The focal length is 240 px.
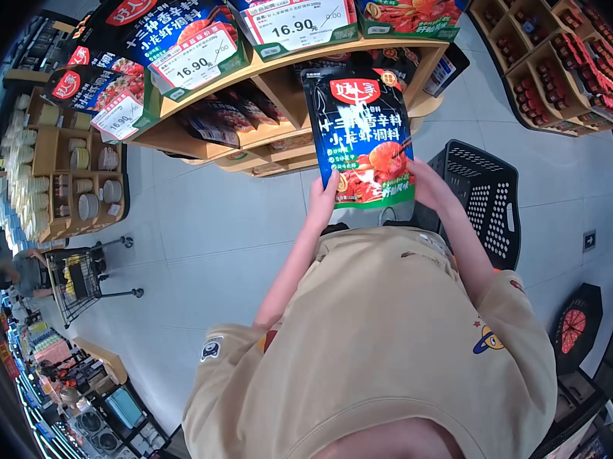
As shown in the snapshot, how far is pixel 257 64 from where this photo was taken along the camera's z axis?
0.321m

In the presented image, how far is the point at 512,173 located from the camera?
713 millimetres

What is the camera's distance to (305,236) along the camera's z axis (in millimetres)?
393

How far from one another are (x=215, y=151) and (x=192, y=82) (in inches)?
17.44

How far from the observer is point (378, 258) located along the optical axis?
13.13 inches

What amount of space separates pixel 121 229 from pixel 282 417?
263.4cm

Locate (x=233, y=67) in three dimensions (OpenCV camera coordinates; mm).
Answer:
(-125, -271, 311)

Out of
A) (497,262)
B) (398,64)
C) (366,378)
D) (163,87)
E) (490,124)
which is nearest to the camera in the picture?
(366,378)

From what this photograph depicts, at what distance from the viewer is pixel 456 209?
1.171 ft

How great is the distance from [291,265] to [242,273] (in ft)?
4.434

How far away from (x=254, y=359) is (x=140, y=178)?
2340 mm

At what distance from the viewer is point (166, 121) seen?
0.467 m

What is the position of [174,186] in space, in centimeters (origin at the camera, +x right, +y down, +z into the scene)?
(-108.2, -35.8, 169.1)

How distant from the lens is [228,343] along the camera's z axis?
31.1cm

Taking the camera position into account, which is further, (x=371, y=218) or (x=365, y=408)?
(x=371, y=218)

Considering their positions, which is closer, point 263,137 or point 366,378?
point 366,378

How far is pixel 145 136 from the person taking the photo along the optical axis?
449 millimetres

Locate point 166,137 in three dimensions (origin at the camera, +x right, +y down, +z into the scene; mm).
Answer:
(-382, -253, 521)

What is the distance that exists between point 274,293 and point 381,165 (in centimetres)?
28.4

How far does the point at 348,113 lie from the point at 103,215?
2.329 meters

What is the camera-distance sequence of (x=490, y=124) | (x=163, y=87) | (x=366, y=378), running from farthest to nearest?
(x=490, y=124) → (x=163, y=87) → (x=366, y=378)

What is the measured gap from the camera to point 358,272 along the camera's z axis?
1.013 feet

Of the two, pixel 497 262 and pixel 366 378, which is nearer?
pixel 366 378
